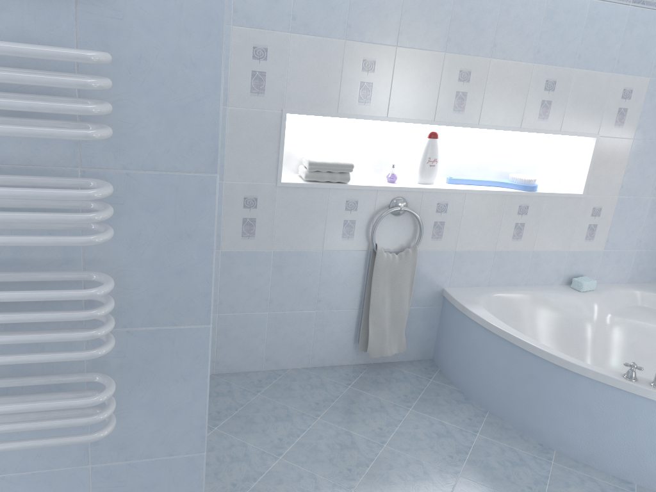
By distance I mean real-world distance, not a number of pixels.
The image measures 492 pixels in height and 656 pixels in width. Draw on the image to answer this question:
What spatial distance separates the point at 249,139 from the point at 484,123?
1.20 metres

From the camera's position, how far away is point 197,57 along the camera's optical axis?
1048mm

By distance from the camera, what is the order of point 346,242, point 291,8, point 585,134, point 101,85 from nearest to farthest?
point 101,85
point 291,8
point 346,242
point 585,134

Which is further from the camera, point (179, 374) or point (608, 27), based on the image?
point (608, 27)

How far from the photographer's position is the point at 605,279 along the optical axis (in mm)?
3491

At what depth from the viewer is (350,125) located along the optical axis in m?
2.88

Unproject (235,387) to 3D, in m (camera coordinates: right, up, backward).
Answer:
(-0.46, -0.70, -2.80)

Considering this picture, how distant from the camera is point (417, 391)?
9.64ft

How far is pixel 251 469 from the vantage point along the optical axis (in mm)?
2262

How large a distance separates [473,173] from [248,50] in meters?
1.44

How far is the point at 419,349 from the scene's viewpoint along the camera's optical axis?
3.24 m

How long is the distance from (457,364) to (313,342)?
77cm

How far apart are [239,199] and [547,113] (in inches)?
65.7

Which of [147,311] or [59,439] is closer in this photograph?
[59,439]

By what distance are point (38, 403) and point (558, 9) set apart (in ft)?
9.29

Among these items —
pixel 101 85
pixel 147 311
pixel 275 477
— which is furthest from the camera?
pixel 275 477

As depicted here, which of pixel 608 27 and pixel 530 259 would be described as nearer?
pixel 608 27

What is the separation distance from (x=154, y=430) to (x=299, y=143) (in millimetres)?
1829

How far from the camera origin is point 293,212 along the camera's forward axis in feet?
8.98

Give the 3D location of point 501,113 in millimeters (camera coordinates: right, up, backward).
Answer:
(884, 678, -2897)

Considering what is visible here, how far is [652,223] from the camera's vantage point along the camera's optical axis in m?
3.46

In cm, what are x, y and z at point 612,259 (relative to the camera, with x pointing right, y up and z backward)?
(173, -8, -345)

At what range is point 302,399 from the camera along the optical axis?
2763 millimetres
